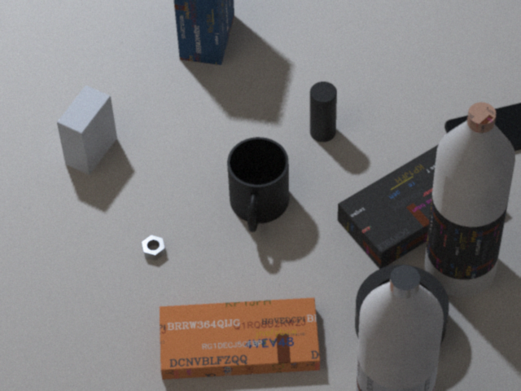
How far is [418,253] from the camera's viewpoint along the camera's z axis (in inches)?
81.09

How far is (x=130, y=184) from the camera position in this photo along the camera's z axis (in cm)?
213.0

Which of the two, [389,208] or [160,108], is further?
[160,108]

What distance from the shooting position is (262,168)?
211.7 cm

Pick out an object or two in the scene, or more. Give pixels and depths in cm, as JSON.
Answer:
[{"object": "box", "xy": [238, 338], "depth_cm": 196.9}, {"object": "cylinder", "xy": [323, 112], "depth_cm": 210.7}]

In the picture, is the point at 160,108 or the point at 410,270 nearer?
the point at 410,270

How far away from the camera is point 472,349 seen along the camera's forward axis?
6.498 ft

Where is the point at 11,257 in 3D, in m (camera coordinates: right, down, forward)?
(-0.311, 0.078, 2.070)

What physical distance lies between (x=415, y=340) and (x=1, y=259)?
607 millimetres

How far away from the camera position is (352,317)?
2.010m

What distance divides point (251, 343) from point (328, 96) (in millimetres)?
341

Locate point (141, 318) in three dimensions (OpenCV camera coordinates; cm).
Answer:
(-14.5, 14.9, 201.6)

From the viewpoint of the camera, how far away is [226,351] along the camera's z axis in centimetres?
196.0

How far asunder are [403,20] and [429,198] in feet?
1.070

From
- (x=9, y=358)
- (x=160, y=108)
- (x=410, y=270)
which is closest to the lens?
(x=410, y=270)

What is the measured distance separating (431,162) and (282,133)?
0.207 meters

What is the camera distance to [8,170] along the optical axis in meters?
2.147

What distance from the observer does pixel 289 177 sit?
2130 mm
